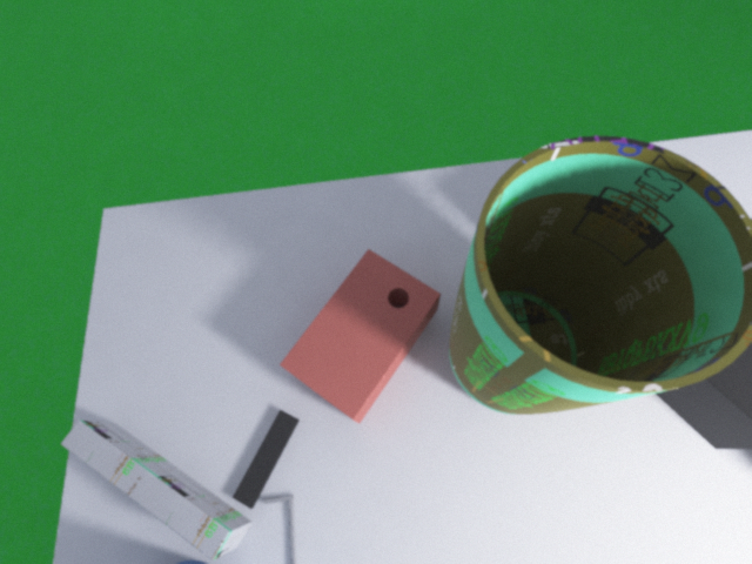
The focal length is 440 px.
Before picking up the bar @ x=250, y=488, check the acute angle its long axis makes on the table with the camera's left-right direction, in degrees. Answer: 64
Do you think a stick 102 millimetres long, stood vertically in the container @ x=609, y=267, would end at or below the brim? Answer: yep
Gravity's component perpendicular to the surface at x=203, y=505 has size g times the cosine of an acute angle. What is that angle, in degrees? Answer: 89
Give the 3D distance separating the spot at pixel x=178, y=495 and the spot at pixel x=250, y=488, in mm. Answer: 55
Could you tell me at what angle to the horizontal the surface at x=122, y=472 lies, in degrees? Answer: 0
